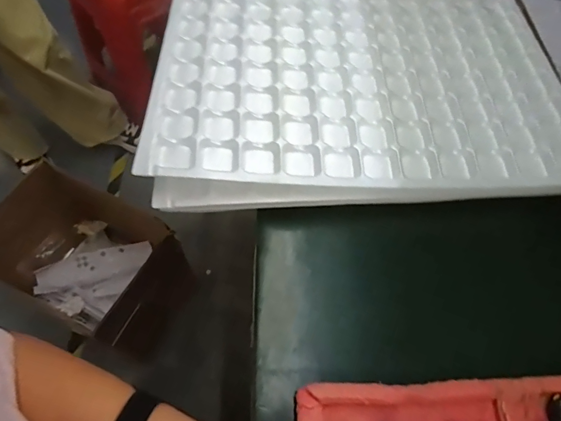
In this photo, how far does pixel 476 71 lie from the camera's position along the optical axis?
0.508 metres

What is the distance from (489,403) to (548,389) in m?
0.058

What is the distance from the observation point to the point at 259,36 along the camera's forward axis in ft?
1.674

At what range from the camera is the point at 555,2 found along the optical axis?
570 millimetres

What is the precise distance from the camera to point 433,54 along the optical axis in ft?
1.709

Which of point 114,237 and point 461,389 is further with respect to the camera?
point 114,237

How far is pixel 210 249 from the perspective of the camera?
1.193m

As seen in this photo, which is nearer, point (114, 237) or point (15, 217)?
point (15, 217)

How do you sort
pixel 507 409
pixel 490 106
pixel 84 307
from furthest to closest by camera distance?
pixel 84 307 > pixel 490 106 > pixel 507 409

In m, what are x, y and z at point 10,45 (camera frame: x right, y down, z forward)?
(-0.607, -0.372, 0.878)

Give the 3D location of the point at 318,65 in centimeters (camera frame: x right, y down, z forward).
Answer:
(4.9, -18.6, 49.2)

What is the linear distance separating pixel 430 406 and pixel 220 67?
43.5 cm

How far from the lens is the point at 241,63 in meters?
0.477

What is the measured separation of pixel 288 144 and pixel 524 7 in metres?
0.452

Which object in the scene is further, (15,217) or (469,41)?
(15,217)

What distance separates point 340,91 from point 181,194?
22.9cm

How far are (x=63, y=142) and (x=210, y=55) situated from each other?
999mm

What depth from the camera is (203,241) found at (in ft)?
3.962

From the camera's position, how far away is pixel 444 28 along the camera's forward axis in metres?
0.546

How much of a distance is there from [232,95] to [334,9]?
217 millimetres

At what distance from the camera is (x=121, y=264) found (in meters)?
1.063

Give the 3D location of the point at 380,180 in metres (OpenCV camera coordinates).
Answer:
(0.111, -0.034, 0.427)

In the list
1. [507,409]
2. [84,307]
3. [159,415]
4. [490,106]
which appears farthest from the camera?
[84,307]
